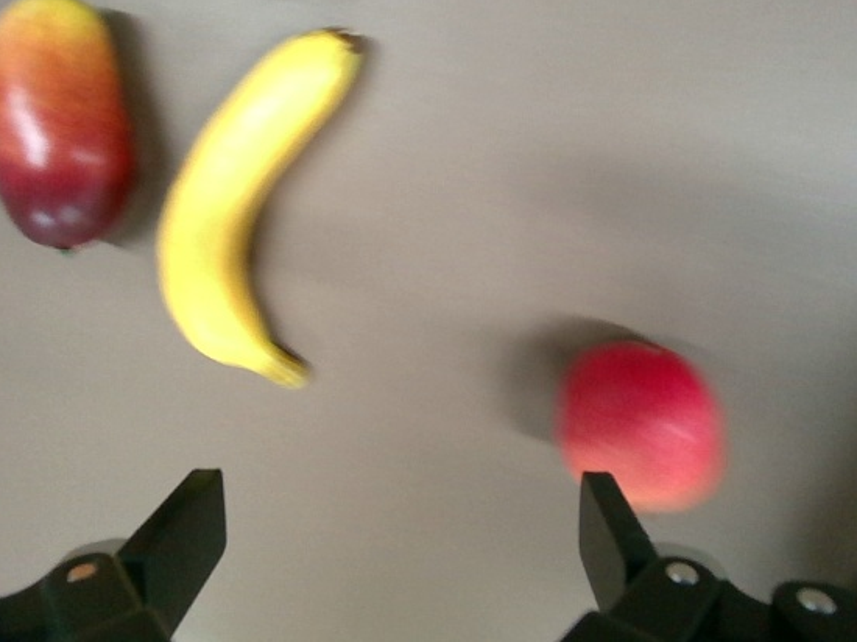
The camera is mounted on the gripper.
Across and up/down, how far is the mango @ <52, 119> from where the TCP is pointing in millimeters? Roughly 167 millimetres left and 123 millimetres up.
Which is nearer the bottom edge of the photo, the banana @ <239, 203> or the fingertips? The fingertips are closer to the bottom edge than the banana @ <239, 203>.
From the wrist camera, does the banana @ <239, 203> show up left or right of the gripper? Left, that's it.
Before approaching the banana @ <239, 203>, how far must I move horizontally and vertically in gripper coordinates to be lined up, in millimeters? Move 88 millimetres left and 85 millimetres up.
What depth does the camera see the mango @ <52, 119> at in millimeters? Looks like 274 millimetres.
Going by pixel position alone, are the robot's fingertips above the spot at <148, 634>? Yes.
